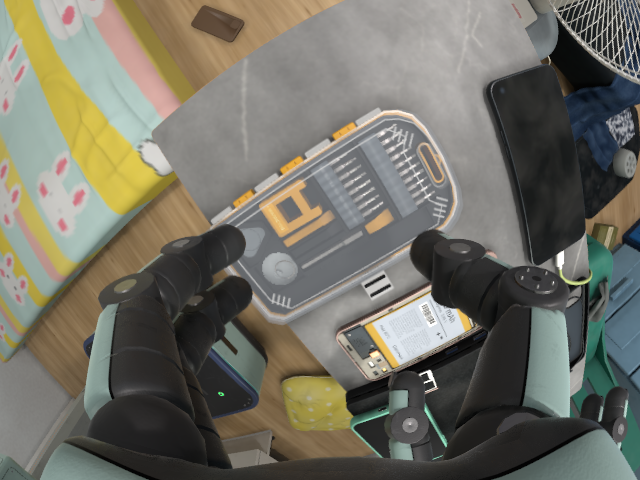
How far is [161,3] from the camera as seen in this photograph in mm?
607

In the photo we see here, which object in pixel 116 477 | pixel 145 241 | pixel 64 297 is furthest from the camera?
pixel 64 297

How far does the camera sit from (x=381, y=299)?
9.26 inches

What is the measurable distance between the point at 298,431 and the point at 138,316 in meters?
1.506

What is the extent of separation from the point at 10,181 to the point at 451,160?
1.096 m

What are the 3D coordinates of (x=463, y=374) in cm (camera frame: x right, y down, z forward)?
(14.0, 13.1, 24.3)

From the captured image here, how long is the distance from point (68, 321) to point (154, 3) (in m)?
1.436

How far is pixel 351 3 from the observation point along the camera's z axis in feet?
0.507

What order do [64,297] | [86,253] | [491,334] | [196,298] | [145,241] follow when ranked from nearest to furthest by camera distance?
[491,334] → [196,298] → [86,253] → [145,241] → [64,297]

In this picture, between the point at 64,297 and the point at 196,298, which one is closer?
the point at 196,298

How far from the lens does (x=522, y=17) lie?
40.9 centimetres

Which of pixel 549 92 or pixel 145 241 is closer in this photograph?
pixel 549 92

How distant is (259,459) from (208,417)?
4.479ft

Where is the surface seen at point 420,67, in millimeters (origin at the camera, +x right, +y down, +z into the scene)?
(69, -118, 170)

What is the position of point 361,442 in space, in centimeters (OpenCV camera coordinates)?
(21.9, 106.8, 129.1)

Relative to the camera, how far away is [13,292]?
67.5 cm

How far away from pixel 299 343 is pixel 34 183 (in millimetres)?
1023

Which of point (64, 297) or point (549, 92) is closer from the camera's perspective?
point (549, 92)

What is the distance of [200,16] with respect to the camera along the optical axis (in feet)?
2.058

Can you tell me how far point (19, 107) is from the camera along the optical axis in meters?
0.449

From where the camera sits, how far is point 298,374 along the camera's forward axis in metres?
1.090

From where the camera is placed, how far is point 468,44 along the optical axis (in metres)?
0.161

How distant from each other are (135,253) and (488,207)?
3.480 ft
